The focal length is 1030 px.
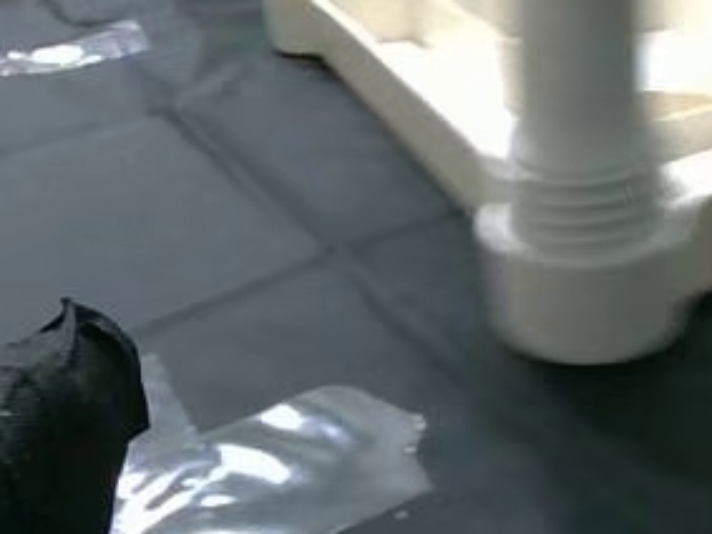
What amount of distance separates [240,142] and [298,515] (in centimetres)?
24.5

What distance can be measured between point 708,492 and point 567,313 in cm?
5.7

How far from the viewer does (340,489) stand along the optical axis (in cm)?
26.5

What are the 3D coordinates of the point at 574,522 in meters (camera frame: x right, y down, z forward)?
(0.052, 0.061, 0.242)

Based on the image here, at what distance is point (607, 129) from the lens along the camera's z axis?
9.17 inches

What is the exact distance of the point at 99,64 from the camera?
23.69 inches

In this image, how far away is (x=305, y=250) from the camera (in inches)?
14.83

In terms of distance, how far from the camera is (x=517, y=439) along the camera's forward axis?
0.270 m

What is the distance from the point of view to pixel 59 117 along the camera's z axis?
0.537 metres

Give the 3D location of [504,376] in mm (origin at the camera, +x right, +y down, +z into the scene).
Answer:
(43, 32, 294)

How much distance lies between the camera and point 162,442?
0.296 m

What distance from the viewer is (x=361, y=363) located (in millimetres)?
311

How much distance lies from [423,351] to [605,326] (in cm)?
6.3

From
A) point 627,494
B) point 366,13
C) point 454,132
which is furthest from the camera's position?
point 366,13

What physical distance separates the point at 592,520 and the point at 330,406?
8.5cm

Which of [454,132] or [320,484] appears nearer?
[320,484]

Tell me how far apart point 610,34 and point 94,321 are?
16.1cm

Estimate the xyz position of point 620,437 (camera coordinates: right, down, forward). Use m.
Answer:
(0.069, 0.044, 0.264)

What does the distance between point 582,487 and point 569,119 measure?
90 mm

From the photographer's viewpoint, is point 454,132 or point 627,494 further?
point 454,132

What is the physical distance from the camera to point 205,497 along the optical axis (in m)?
0.272

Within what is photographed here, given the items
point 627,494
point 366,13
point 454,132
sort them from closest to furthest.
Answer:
point 627,494
point 454,132
point 366,13
